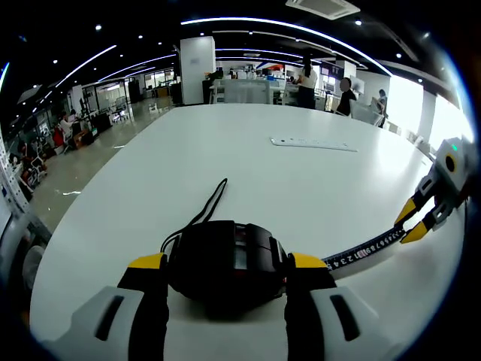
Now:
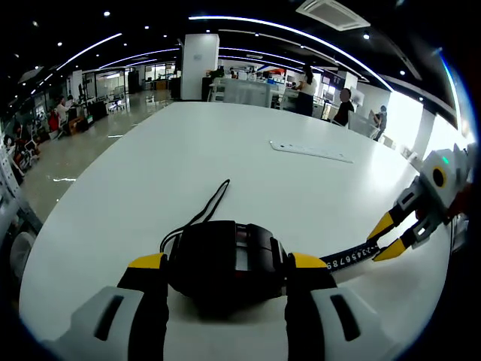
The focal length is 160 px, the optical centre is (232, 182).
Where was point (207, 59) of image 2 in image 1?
[204, 62]
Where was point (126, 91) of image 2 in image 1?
[128, 101]
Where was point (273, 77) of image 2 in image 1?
[272, 73]
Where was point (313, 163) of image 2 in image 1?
[315, 155]
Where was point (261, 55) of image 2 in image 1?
[258, 52]
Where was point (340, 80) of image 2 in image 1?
[338, 69]
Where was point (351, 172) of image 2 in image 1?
[356, 161]
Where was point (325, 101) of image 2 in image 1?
[327, 93]
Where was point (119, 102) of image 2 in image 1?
[122, 113]
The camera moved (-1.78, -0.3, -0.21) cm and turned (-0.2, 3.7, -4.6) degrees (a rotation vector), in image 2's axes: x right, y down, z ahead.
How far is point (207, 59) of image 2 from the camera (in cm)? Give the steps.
Same point in image 1: (204, 62)
Lens distortion: too large to triangulate
Depth by eye ≈ 397.5 cm
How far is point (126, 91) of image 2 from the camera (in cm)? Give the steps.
Same point in image 1: (128, 101)
Lens distortion: too large to triangulate
Depth by eye ≈ 424.7 cm
